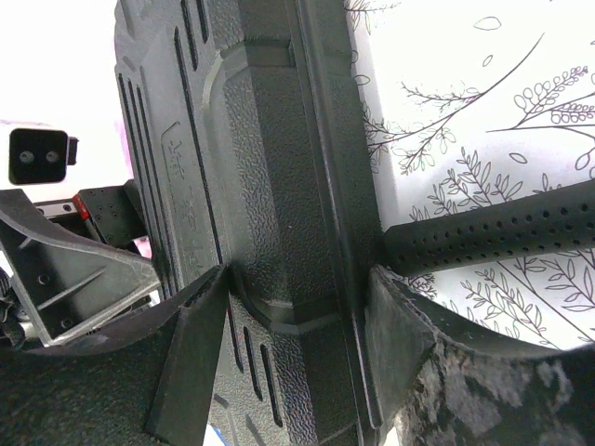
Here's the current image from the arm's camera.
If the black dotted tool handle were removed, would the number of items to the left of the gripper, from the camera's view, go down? no
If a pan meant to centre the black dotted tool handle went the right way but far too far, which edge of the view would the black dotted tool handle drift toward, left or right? left
